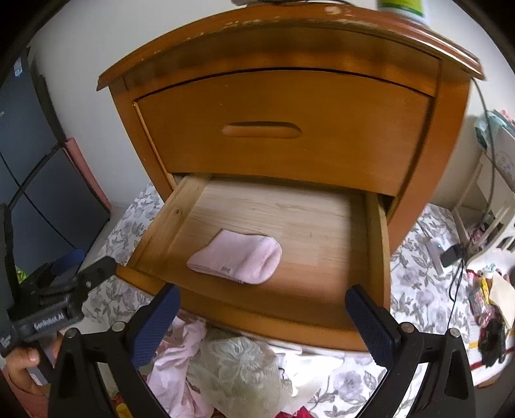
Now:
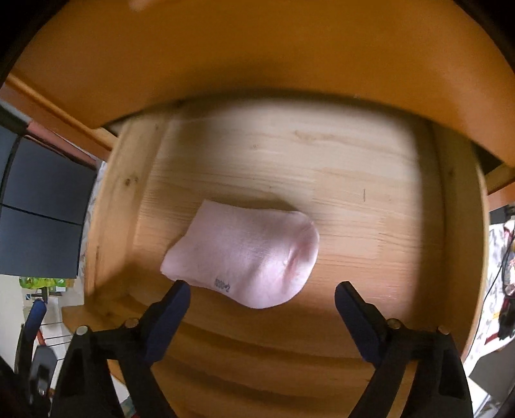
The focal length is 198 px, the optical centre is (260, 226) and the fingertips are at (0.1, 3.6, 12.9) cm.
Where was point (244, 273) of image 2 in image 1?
[239, 264]
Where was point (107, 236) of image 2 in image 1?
[157, 235]
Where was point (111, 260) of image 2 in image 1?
[153, 252]
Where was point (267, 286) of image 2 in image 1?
[251, 273]
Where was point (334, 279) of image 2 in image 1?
[290, 276]
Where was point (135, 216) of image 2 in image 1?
[174, 234]
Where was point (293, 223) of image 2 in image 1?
[267, 242]
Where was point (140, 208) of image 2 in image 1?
[178, 230]
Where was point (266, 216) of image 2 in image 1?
[254, 239]
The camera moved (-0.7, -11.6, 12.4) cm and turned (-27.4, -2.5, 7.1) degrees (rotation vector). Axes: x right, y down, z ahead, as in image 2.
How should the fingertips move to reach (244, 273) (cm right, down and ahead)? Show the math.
In image 1: (239, 264)
Lens distortion: small
With the camera's turn undone = (239, 264) rotated by (27.4, 2.5, -7.1) degrees = (246, 169)
Parallax in y = 169 - 273 = -104 px
Pixels from centre = 169 - 226 = -57 px
Depth = (focal length * move down - pixels from centre * move ahead) / parallax = (198 * (-11.6) - (-57) * 12.4) / (-104) = (-2296.8 - (-706.8)) / (-104) = -1590 / (-104) = 15.3 cm
Right of the camera = (x - centre x) * depth / focal length = (244 - 260) * 15.3 / 198 = -1.2 cm
Down from the camera = (y - centre y) * depth / focal length = (273 - 226) * 15.3 / 198 = 3.6 cm
From the fingertips = (right, down, depth) - fingertips = (-1.2, 3.6, 15.3) - (0.1, 3.6, 12.9) = (-1.3, 0.0, 2.4) cm
If I closed now, would that point be between the fingertips? no
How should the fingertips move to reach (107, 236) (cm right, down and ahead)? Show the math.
In image 1: (157, 235)
Lens distortion: large, but it mostly cancels out here
With the camera's turn undone = (157, 235) rotated by (27.4, 2.5, -7.1) degrees = (156, 150)
Parallax in y = 150 - 236 = -86 px
Pixels from centre = 150 - 226 = -76 px
Depth = (focal length * move down - pixels from centre * move ahead) / parallax = (198 * (-11.6) - (-76) * 12.4) / (-86) = (-2296.8 - (-942.4)) / (-86) = -1354.4 / (-86) = 15.7 cm
Right of the camera ~ -15.7 cm
Down from the camera ~ 1.0 cm
From the fingertips = (right, down, depth) - fingertips = (-15.7, 1.0, 15.7) - (0.1, 3.6, 12.9) = (-15.8, -2.6, 2.8) cm
If I closed now, would that point be between the fingertips? no
